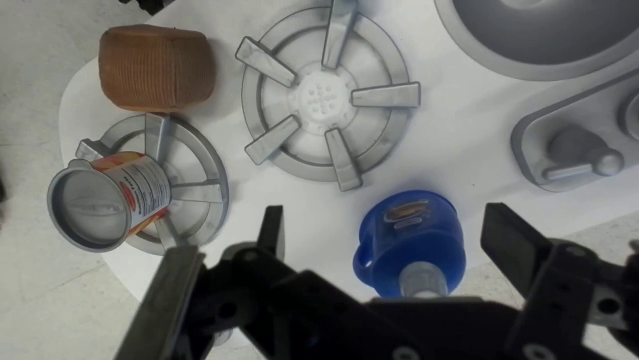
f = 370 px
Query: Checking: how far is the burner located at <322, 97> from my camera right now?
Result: 11.1 inches
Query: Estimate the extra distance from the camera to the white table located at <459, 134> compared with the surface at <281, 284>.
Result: 7.0 inches
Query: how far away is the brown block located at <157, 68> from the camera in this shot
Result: 9.5 inches
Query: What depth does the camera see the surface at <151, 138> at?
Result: 12.0 inches
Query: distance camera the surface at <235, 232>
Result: 13.1 inches
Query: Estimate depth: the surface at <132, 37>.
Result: 9.5 inches
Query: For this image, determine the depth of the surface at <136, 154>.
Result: 11.9 inches
